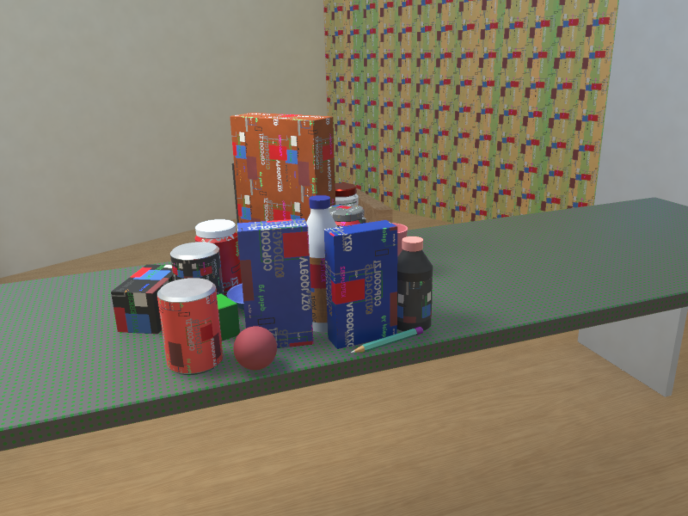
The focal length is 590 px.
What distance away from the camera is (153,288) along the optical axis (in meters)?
0.883

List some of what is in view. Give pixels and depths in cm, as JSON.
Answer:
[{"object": "bottle", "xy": [414, 285], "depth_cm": 85.1}, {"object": "can", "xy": [190, 325], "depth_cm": 74.9}, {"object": "ball", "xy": [254, 347], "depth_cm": 75.4}, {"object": "box", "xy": [281, 164], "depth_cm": 105.9}]

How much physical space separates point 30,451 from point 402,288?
69.63 inches

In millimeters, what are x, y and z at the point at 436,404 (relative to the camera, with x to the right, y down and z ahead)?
(349, 553, 2243)

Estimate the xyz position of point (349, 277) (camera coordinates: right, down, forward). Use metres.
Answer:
(0.008, 0.026, 0.804)

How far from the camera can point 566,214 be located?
144.2cm

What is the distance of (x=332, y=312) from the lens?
0.826 m

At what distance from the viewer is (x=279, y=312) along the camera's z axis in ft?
2.694

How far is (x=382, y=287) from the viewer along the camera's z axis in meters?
0.830

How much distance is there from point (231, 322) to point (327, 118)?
1.304 feet

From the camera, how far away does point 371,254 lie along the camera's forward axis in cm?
80.7

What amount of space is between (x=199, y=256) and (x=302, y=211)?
9.43 inches

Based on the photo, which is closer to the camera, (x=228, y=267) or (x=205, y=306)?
(x=205, y=306)

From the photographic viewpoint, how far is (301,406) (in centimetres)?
225.4

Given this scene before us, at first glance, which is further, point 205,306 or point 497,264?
point 497,264

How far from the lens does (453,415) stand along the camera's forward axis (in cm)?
217.3

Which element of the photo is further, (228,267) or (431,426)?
(431,426)

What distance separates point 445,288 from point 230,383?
0.434 m
